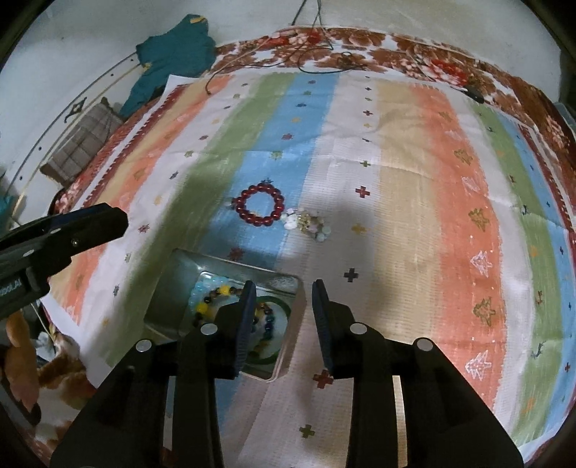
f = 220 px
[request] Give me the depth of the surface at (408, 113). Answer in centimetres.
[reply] Approximately 36 centimetres
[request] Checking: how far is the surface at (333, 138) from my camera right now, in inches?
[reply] Approximately 14 inches
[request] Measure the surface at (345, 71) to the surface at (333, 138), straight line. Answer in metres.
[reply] Approximately 0.36 metres
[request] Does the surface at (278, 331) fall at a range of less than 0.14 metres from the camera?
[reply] Nope
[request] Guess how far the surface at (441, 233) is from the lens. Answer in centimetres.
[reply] Approximately 24 centimetres
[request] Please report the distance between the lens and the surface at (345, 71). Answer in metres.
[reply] Approximately 0.50 metres
